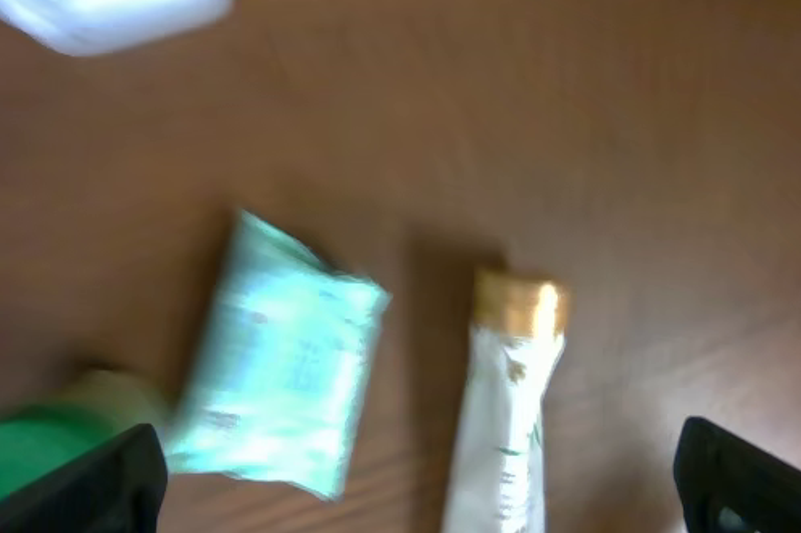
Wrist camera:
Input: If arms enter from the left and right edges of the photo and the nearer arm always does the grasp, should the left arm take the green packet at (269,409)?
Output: yes
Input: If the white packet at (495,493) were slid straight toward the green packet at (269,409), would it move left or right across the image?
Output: left
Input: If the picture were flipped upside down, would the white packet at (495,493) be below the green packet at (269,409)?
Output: no
